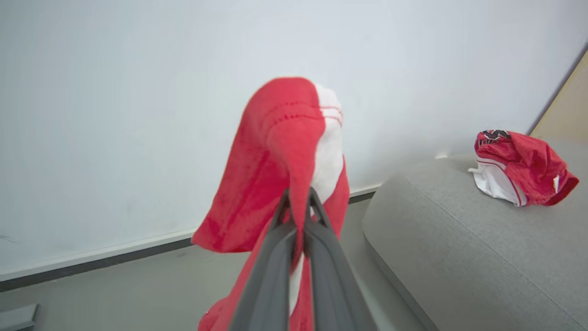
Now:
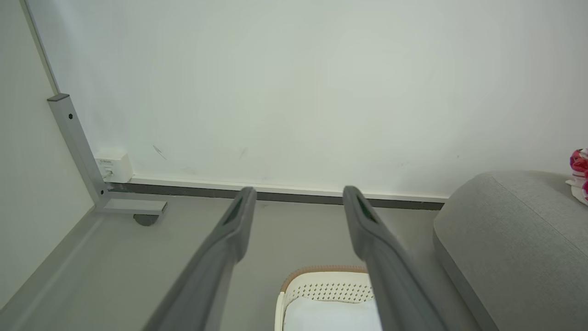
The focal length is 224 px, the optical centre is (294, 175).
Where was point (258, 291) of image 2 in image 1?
out of view
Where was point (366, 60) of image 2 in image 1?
[259, 73]
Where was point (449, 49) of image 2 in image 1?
[344, 50]
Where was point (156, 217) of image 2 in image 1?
[30, 328]
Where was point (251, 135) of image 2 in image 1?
[136, 184]
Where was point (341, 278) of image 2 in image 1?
out of view
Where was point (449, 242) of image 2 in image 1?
[380, 246]
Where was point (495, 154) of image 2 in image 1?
[401, 141]
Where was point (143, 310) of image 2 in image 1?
out of view
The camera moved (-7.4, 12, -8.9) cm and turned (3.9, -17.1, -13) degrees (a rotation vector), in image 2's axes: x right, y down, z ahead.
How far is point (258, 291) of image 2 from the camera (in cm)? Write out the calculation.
In image 1: out of view, so can't triangulate
Estimated depth ~ 55.9 cm
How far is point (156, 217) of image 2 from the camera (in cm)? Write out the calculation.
In image 1: (30, 328)
Lens distortion: too large to triangulate
Estimated depth ~ 68.0 cm
